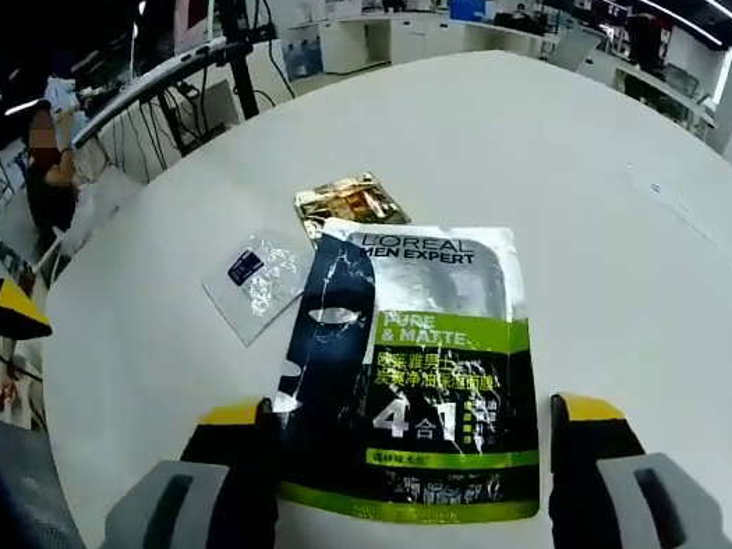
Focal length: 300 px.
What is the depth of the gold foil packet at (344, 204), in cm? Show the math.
Actual size ≈ 6.8 cm
Edge pixels: (298, 213), (390, 197)
Apparent size = √((390 - 298)² + (213 - 197)²) = 93 px
Distance = focal length × actual size / apparent size = 300 × 6.8 / 93 = 21.9 cm
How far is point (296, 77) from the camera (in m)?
2.880
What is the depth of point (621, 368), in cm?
12.4
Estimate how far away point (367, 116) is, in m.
0.307
